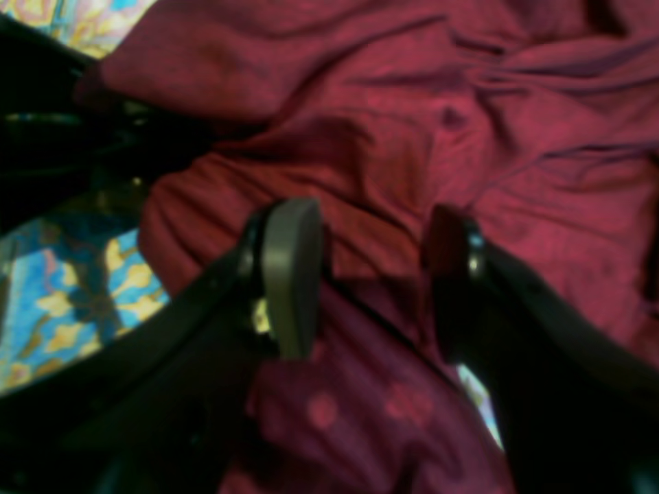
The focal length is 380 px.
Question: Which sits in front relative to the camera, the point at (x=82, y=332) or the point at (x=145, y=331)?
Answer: the point at (x=145, y=331)

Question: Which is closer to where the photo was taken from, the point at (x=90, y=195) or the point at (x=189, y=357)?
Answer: the point at (x=189, y=357)

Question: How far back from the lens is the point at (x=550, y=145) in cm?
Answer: 13.5 cm

